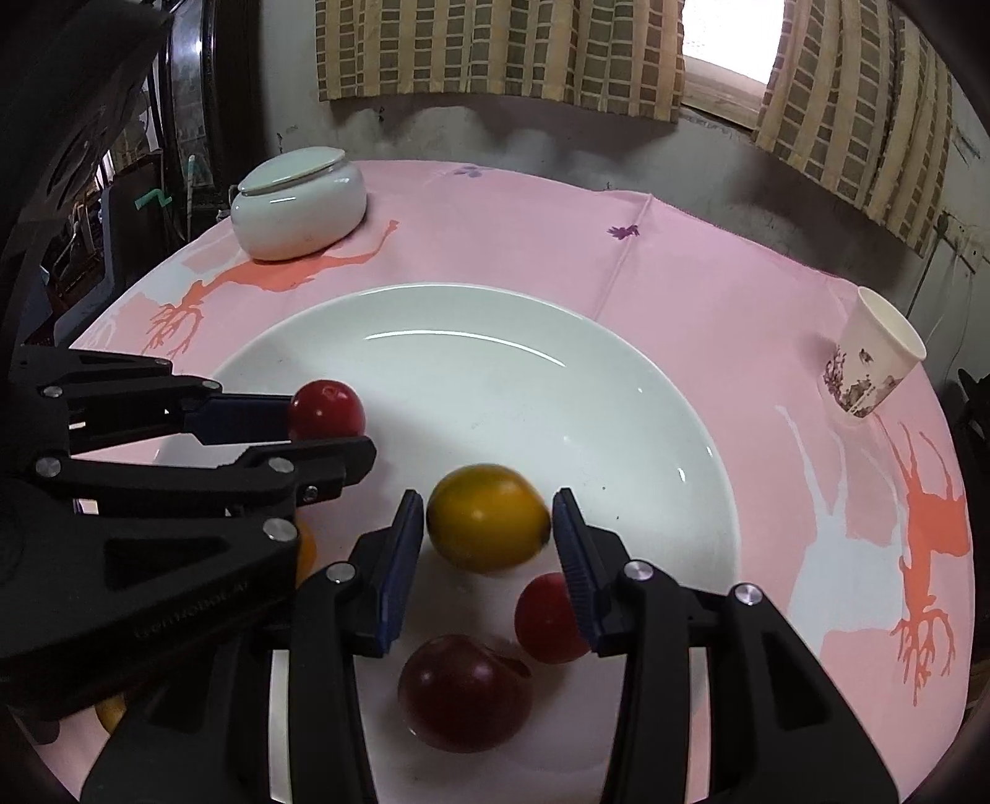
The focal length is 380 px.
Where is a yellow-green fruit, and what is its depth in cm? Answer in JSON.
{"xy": [486, 517], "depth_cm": 11.5}
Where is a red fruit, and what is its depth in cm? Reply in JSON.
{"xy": [548, 634], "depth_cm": 10.3}
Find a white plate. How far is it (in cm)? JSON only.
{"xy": [462, 375], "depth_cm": 19.6}
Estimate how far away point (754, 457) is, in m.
0.173
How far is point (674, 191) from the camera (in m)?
0.684
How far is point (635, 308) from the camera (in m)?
0.242
